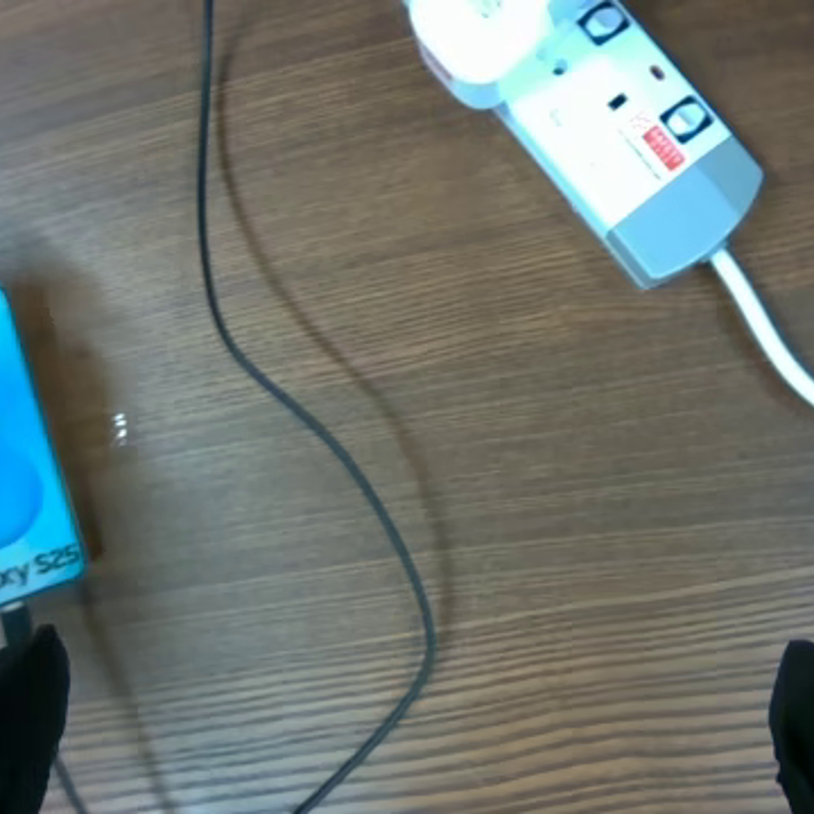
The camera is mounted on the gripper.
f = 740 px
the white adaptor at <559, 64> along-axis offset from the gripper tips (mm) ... 264
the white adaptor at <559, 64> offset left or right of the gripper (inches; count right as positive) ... 2.2
